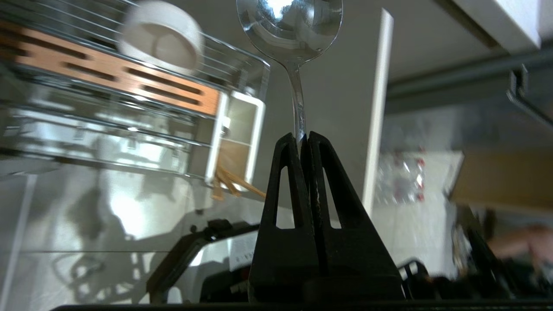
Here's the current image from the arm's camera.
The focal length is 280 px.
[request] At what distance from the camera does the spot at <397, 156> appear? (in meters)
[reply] Close to 1.386m.
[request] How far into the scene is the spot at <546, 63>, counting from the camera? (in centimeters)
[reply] Approximately 51.0cm.
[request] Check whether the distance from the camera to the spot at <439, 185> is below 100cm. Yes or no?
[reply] No
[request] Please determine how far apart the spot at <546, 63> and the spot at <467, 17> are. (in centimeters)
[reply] Around 19.1cm, point to point.
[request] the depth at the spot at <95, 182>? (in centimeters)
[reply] It's roughly 83.2cm from the lens.
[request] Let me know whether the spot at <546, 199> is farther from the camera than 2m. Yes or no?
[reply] No
